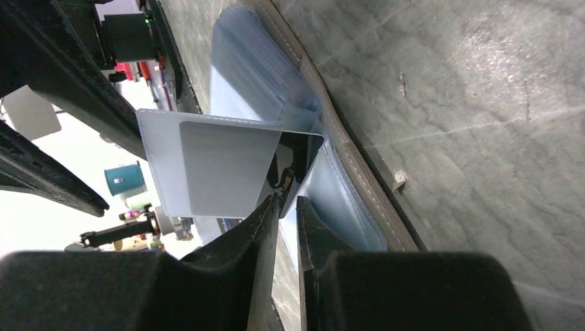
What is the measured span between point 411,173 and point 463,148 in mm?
19

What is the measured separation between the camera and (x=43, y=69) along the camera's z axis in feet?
0.373

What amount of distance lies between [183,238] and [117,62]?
2.727 feet

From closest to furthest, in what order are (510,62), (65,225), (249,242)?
(510,62), (249,242), (65,225)

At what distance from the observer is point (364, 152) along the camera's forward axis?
0.108 m

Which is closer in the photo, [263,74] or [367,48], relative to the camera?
[367,48]

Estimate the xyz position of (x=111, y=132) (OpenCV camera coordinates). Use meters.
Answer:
(-0.078, -0.013, 0.125)

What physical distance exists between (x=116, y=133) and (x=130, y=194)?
113.42 inches

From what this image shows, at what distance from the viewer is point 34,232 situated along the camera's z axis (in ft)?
7.867

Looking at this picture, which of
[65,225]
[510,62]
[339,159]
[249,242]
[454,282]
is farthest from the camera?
[65,225]

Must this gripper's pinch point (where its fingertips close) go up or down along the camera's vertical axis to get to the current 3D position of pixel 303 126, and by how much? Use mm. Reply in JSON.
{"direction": "up", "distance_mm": 34}

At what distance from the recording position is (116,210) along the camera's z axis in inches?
102.89

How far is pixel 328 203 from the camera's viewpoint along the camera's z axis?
0.128 meters

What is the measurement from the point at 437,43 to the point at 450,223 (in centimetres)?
4.8

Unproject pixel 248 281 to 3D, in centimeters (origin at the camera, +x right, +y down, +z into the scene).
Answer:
(-1.1, 2.5, 6.4)

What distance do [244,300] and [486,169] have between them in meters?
0.062

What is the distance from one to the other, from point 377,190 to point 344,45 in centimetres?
5.1

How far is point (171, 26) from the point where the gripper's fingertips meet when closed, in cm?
32.5

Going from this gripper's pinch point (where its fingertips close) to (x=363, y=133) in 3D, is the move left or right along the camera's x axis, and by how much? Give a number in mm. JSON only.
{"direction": "right", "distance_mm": 29}

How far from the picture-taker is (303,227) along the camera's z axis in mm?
98

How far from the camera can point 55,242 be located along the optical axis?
95.87 inches

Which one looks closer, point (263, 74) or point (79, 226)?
point (263, 74)

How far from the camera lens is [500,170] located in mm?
68

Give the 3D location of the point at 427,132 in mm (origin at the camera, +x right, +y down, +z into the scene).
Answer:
(36, -9, 82)

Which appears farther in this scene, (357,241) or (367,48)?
(357,241)

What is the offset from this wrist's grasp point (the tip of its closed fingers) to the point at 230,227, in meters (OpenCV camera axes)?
(-0.074, 0.056, 0.206)

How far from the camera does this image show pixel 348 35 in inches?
3.90
